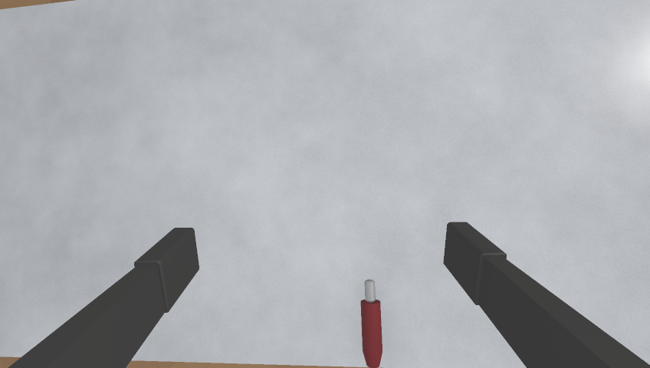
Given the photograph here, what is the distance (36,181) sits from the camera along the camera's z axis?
0.202m

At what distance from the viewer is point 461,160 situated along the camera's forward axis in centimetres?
17.1

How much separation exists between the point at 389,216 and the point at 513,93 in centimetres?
9.9

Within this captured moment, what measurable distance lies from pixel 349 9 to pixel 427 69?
0.062 metres

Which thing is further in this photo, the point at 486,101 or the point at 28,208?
the point at 28,208

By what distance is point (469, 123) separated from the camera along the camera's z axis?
0.173 m

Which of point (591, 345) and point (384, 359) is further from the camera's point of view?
point (384, 359)

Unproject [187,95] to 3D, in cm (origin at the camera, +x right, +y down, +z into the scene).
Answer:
(-8.9, -5.7, 19.6)

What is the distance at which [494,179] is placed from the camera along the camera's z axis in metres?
0.168

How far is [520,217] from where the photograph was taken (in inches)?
6.45

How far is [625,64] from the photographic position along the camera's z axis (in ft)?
0.548

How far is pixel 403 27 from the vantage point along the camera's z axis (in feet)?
0.606

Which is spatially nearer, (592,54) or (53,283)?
(592,54)

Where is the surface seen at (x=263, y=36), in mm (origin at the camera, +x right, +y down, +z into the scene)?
(-40, -94, 195)

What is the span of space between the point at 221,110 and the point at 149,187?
0.218 feet

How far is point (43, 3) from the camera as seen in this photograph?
221mm
